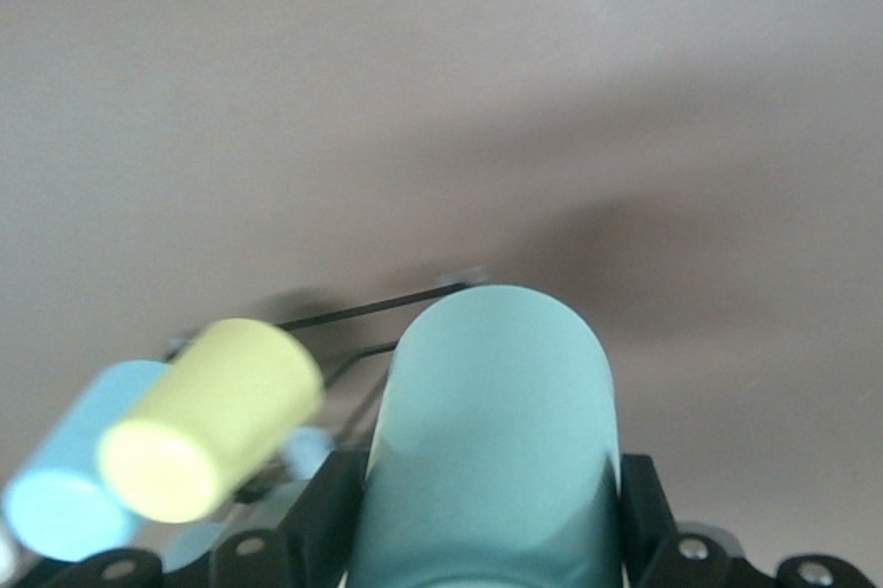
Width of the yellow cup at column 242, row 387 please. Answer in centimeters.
6.4 centimeters
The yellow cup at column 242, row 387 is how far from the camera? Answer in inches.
12.6 inches
